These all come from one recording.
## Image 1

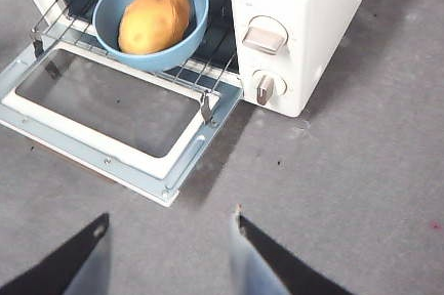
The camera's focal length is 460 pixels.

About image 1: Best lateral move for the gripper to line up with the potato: left.
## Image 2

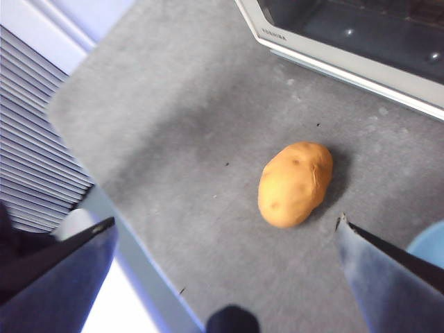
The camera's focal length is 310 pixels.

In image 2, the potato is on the right.
